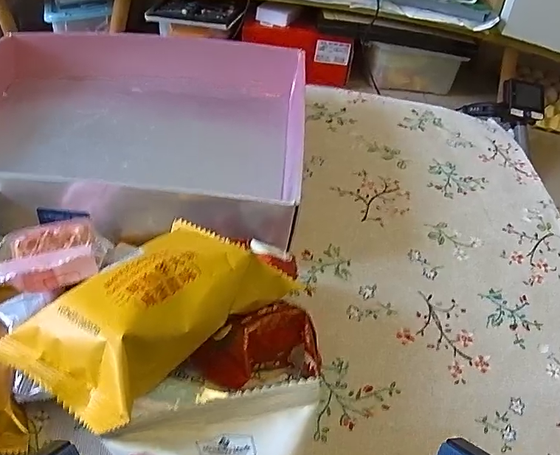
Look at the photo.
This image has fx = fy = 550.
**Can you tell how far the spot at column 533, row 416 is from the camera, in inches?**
approximately 10.0 in

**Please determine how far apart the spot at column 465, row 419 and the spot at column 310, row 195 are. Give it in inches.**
approximately 6.9 in

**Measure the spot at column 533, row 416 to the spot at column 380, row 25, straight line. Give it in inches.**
approximately 37.9 in

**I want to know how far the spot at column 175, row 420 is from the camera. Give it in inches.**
approximately 7.0 in

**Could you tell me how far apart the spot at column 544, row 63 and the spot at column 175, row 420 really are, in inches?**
approximately 53.2 in

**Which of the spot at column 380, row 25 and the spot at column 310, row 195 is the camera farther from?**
the spot at column 380, row 25

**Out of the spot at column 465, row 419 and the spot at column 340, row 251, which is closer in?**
the spot at column 465, row 419

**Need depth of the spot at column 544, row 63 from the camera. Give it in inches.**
approximately 48.4 in

